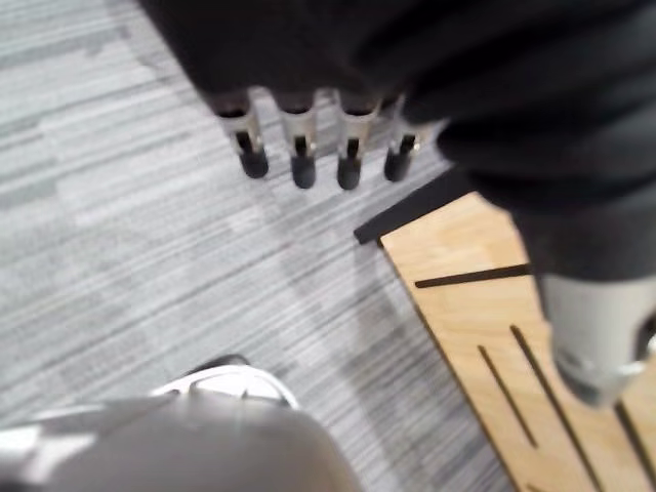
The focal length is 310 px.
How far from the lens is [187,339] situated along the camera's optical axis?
1.751ft

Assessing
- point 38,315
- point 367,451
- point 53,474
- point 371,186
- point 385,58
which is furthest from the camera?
point 371,186

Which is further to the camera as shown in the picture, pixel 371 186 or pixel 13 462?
pixel 371 186

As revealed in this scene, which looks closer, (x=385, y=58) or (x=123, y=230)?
(x=385, y=58)

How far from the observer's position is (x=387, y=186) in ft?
2.31

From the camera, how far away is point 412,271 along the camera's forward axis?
54.0 centimetres

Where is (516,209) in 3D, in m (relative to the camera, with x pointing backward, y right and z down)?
(-0.068, 0.039, -0.010)

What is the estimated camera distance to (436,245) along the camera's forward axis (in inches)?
17.53

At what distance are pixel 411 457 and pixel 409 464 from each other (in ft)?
0.04

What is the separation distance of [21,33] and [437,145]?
2.923 ft

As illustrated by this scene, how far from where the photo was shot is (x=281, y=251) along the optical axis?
0.61 meters

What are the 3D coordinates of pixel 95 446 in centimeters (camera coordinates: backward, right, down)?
(-16.6, -12.9, 10.2)

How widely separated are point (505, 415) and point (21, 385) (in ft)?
2.51

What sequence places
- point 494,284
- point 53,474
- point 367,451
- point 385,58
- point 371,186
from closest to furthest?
point 385,58
point 53,474
point 494,284
point 367,451
point 371,186

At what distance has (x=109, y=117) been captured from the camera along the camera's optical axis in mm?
582

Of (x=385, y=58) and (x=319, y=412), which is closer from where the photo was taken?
(x=385, y=58)

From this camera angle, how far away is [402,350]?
25.12 inches

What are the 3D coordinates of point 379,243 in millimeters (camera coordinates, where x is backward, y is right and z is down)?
(-664, 92, -26)

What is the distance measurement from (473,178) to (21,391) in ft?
2.21

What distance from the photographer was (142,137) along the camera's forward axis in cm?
59.1

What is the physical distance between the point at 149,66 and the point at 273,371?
64.8 centimetres

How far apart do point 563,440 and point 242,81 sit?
1.842ft

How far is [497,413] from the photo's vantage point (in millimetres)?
537
